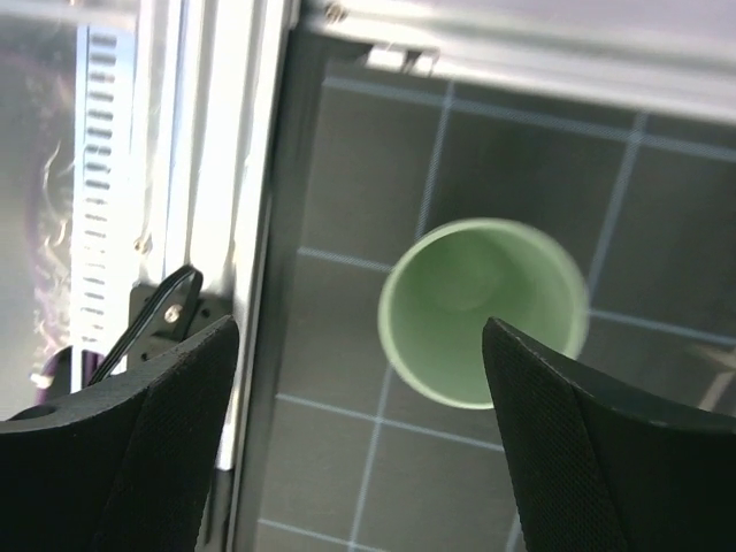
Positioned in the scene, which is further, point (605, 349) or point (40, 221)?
point (40, 221)

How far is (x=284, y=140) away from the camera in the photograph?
0.942 feet

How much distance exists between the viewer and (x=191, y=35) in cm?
27.3

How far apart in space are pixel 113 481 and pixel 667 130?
301 millimetres

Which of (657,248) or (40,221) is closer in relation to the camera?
(657,248)

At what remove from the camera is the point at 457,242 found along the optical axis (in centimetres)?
27.9

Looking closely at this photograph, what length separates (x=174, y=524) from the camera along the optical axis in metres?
0.10

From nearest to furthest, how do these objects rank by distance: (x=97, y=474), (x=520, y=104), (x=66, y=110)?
(x=97, y=474)
(x=520, y=104)
(x=66, y=110)

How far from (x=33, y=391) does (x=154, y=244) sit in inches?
6.07

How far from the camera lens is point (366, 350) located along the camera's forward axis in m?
0.30

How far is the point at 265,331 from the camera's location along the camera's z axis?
0.31 metres

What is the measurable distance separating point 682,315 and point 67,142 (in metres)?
0.41

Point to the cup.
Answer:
(483, 311)

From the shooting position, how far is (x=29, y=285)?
317 millimetres

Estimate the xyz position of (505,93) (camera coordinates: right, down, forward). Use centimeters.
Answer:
(7.9, -10.7, 26.1)

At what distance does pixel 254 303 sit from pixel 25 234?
168mm

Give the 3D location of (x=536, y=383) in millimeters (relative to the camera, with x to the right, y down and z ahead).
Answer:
(39, 24, 104)

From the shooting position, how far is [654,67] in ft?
0.82
